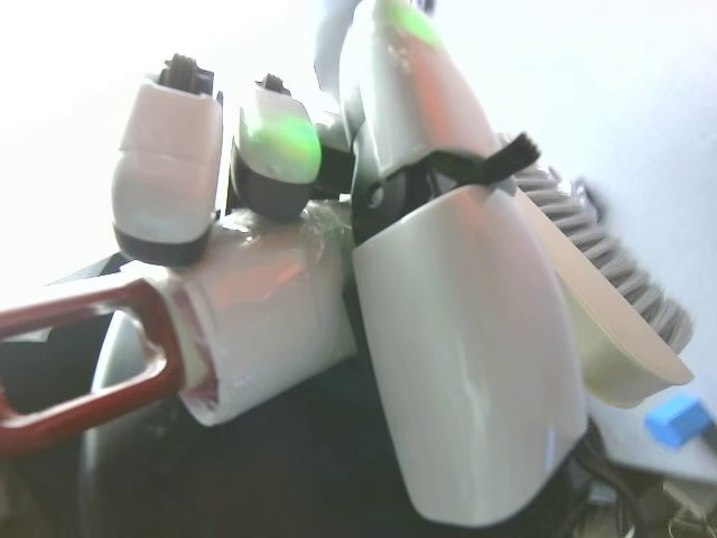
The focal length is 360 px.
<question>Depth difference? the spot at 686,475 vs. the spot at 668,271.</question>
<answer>6.8 cm.</answer>
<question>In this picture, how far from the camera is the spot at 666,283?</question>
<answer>24.8 cm.</answer>
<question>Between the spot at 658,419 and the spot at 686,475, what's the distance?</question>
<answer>11.3 cm.</answer>
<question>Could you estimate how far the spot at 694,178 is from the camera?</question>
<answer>20.4 cm.</answer>
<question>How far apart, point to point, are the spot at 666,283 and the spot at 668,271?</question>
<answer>1.0 cm.</answer>
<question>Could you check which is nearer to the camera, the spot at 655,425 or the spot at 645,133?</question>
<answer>The spot at 645,133.</answer>
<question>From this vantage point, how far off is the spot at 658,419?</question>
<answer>26.5 cm.</answer>
